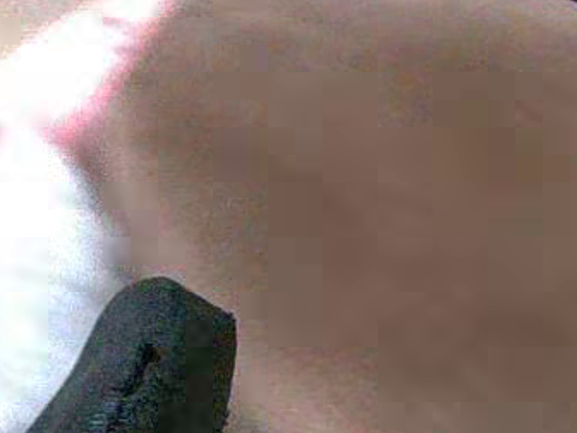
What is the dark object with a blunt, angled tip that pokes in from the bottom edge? Probably a gripper finger
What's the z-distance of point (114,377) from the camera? It's 7.2 centimetres away.
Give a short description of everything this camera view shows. A blurry, plain brown surface fills most of the view. Along the left side are a very bright white area and a pinkish-white patch above it. A dark, blunt-tipped piece, probably a gripper finger, reaches in from the lower left.
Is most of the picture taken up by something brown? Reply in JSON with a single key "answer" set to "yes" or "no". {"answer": "yes"}
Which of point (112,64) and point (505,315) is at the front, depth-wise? That would be point (505,315).
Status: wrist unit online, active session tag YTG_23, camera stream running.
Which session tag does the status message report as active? YTG_23
